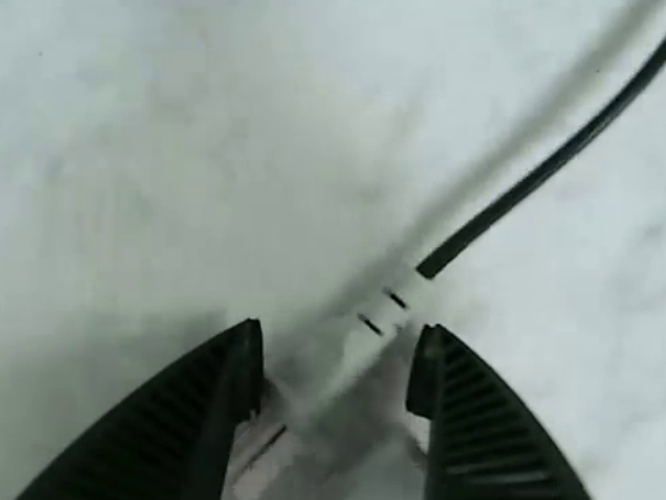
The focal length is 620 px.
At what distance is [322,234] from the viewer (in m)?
0.14

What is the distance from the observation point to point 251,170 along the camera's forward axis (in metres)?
0.14

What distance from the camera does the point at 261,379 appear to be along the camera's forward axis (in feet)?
0.43

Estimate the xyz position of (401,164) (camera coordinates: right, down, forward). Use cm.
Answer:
(1.5, -1.9, 14.0)

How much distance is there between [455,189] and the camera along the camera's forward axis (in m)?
0.14

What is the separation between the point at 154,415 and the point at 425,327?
0.180ft

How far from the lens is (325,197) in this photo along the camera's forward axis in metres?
0.14

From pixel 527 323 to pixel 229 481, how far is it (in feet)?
0.24

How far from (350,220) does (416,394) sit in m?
0.04

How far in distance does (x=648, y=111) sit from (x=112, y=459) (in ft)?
0.42

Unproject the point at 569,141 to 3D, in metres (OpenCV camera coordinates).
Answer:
(0.050, -0.023, 0.137)

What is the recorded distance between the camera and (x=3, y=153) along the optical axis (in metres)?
0.14

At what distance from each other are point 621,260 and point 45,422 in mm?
132

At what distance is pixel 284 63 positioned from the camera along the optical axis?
0.14 metres

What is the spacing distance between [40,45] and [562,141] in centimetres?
12.0

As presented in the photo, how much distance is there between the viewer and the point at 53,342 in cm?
13.6

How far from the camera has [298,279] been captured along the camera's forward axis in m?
0.14

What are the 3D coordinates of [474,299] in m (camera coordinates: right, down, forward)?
(0.031, 0.011, 0.138)
